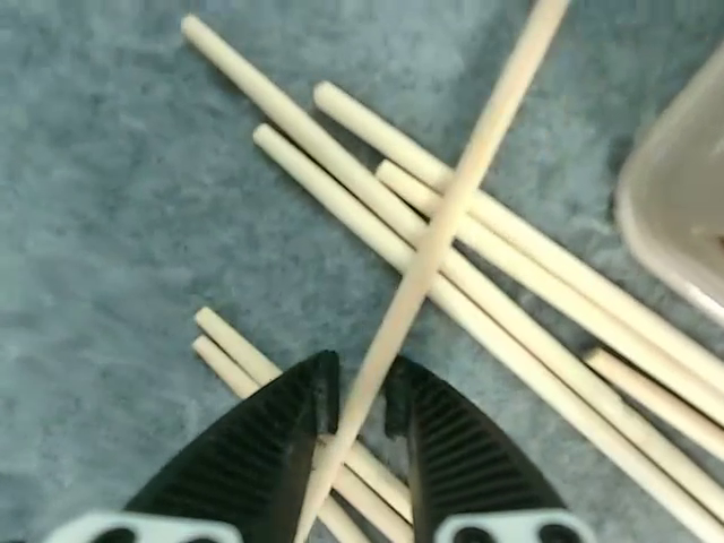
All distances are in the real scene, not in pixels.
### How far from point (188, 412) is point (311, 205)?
Approx. 6.0 centimetres.

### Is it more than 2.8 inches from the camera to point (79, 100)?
Yes.

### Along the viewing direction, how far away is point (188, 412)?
Approx. 12.6 centimetres.

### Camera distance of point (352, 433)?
Approx. 12.0 centimetres.

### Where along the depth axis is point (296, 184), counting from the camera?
Approx. 11.4 centimetres.

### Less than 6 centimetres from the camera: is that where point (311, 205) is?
No.

